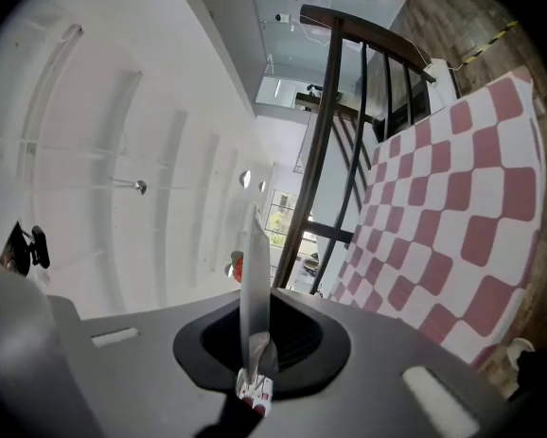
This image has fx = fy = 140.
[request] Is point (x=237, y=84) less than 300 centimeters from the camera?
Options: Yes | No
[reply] Yes
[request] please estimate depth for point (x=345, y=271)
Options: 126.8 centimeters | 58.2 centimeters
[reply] 58.2 centimeters
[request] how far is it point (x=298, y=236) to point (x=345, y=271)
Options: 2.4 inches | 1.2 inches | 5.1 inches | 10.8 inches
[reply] 10.8 inches
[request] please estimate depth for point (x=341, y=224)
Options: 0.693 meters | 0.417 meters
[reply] 0.693 meters
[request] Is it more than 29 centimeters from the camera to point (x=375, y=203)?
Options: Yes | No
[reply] Yes
